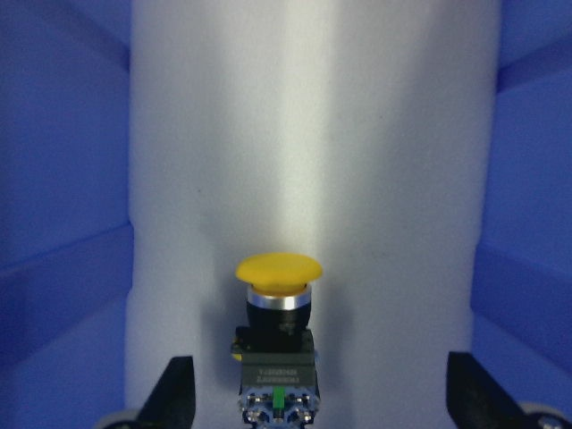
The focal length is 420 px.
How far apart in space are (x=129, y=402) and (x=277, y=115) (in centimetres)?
16.5

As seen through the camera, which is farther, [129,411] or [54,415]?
[129,411]

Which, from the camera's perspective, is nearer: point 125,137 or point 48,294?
point 48,294

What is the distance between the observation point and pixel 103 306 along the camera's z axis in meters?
0.18

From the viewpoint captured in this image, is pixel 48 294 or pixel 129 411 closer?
pixel 48 294

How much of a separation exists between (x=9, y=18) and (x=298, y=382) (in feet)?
0.54

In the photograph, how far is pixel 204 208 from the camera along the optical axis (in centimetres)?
20.5

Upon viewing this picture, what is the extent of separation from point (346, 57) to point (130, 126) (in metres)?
0.11

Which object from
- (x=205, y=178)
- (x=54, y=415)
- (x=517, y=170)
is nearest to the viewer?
(x=54, y=415)

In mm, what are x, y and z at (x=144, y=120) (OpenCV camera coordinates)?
(-69, -45, 200)

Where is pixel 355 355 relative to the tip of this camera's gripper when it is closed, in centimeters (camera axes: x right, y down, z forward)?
(2.3, 1.5, 5.3)

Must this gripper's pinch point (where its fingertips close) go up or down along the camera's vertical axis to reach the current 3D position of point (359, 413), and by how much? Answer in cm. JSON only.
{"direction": "down", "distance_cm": 4.6}

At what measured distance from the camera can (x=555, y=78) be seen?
159 mm

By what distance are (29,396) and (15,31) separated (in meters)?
0.11

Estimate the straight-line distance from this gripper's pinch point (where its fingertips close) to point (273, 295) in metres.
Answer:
0.04

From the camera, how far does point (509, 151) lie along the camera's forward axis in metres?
0.19

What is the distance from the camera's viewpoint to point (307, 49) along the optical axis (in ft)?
0.65

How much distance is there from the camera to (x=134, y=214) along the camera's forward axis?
0.672 feet

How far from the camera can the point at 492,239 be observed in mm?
197

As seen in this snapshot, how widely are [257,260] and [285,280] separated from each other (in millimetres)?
22

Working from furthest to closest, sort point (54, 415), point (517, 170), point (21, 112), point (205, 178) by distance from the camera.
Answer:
point (205, 178) > point (517, 170) > point (54, 415) > point (21, 112)

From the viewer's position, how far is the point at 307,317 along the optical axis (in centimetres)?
18.7

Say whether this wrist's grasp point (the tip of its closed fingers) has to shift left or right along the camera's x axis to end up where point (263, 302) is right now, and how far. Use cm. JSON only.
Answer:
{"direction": "left", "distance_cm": 2.2}

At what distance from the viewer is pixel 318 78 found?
0.20m

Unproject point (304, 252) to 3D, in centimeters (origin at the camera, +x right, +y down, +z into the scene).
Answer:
(0.8, 1.9, 20.8)

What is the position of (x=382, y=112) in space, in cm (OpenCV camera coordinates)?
(4.6, -5.0, 20.1)

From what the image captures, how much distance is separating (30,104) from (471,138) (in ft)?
0.60
